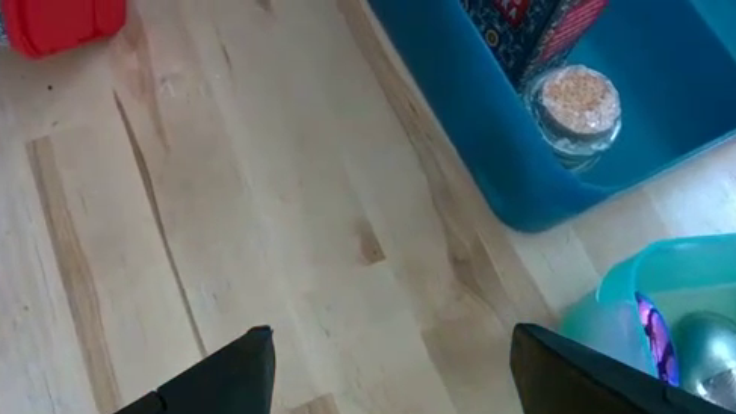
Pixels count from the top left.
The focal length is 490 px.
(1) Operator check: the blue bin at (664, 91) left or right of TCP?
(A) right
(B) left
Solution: (A) right
